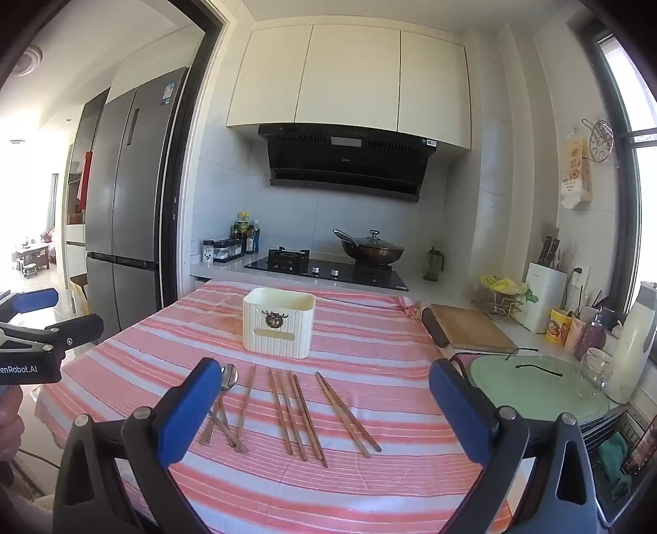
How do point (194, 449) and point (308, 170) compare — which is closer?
point (194, 449)

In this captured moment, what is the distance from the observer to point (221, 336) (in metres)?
0.614

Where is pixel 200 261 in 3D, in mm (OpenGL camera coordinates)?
(-610, 110, -1142)

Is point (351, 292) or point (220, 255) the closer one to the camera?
point (351, 292)

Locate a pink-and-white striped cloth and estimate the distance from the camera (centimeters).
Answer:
(370, 341), 69.6 centimeters

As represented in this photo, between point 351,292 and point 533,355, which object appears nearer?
point 533,355

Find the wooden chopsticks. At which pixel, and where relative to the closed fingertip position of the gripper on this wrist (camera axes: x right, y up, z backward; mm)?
(292, 415), offset (-55, -187, -259)

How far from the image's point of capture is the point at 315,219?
153.2 cm

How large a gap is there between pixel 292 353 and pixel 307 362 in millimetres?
40

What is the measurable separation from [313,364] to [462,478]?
400mm

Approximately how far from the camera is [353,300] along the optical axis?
0.968 meters

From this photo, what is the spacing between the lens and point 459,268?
42.99 inches

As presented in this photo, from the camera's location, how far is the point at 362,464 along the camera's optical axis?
11.72 inches

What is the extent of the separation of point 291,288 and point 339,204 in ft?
2.412

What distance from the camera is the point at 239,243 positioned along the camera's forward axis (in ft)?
4.479

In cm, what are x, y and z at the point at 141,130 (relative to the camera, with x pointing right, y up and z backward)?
(-97.2, 81.6, -89.0)

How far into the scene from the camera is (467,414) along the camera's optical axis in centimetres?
7.6

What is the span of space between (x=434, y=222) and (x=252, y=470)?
1.539 metres

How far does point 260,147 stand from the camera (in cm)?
145.6
